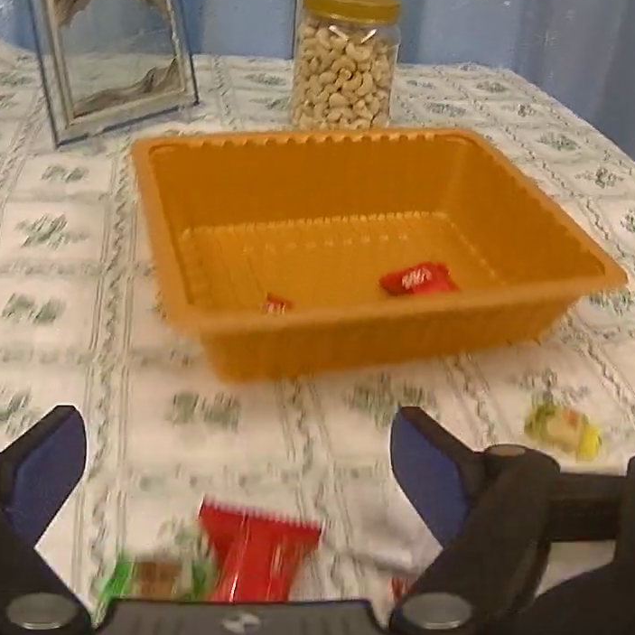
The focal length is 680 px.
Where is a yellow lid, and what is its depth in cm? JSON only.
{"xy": [345, 3], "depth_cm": 57.0}
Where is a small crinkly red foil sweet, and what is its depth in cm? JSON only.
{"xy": [425, 272], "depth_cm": 41.5}
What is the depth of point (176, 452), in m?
0.315
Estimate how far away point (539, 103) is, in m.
0.781
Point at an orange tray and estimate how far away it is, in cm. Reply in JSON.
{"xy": [304, 219], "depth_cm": 49.9}
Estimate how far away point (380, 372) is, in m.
0.369
